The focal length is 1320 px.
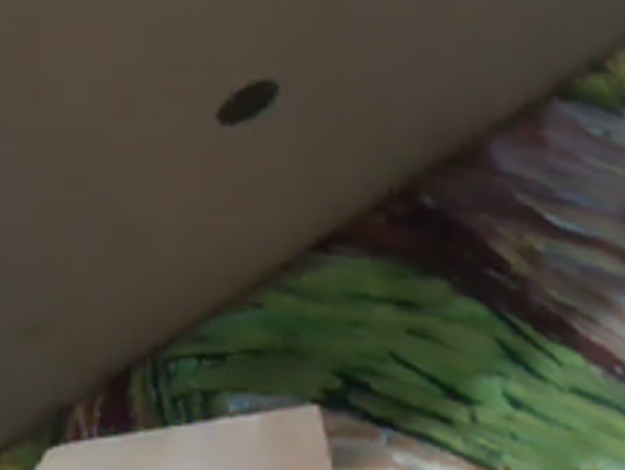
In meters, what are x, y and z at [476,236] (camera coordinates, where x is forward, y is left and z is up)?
(0.550, -0.067, -0.001)

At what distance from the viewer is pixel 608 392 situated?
560mm

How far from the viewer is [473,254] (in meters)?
0.551

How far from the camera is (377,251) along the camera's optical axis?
54.8 cm

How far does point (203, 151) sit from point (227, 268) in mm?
101

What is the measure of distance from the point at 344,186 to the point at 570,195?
0.099 meters

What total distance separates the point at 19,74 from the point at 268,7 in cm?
7.8

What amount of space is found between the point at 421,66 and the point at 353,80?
30 mm

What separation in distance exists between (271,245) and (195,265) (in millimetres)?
37

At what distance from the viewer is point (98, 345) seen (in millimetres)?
510

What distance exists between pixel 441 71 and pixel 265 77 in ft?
0.295

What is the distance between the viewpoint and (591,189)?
1.804 ft

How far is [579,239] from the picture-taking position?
553 mm

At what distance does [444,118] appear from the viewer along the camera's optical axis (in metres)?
0.510

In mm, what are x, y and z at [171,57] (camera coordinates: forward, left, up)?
(366, 39, 49)

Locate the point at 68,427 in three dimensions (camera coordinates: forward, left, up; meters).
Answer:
(0.550, 0.102, -0.081)

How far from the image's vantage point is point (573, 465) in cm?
56.2

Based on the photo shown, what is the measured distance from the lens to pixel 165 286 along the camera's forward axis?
1.639 feet
